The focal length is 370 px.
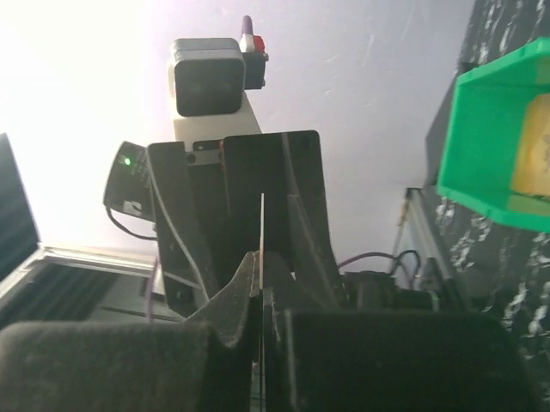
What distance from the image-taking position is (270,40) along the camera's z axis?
685 mm

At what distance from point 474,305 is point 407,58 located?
0.440 m

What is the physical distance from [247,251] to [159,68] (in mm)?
633

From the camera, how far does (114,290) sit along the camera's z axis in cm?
305.6

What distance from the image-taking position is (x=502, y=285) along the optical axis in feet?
1.290

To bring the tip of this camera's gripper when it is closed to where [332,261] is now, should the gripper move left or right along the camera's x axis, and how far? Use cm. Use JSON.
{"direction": "right", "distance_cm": 3.9}

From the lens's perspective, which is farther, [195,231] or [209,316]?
[195,231]

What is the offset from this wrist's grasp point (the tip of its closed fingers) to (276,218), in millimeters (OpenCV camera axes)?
(11, -11, 86)

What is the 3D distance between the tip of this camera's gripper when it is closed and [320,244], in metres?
0.057

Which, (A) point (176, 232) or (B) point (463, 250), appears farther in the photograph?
(B) point (463, 250)

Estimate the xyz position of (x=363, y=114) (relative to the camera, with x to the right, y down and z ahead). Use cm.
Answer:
(17.3, -17.8, 73.1)

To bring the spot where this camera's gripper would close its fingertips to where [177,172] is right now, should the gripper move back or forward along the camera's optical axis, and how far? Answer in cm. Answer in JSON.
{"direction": "forward", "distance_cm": 5.8}

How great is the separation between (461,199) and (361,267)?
60.9 centimetres

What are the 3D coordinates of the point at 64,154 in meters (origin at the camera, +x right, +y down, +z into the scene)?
(-0.502, -0.122, 0.877)

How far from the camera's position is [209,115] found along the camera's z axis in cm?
24.1

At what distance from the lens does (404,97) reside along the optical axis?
2.306ft

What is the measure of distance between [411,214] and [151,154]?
0.682 metres

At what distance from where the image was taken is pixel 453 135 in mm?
369

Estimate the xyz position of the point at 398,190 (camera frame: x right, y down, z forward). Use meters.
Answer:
(0.265, -0.032, 0.805)

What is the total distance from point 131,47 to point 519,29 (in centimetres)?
64.9

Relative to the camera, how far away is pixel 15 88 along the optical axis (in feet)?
2.677

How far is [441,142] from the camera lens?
0.568m

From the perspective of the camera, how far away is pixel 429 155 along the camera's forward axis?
61.9cm

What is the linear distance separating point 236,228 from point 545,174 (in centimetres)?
26.8

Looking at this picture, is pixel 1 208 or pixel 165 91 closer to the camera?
pixel 165 91

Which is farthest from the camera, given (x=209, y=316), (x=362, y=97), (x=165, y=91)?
(x=165, y=91)

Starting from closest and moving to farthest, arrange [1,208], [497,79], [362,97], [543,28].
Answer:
[497,79] → [543,28] → [362,97] → [1,208]
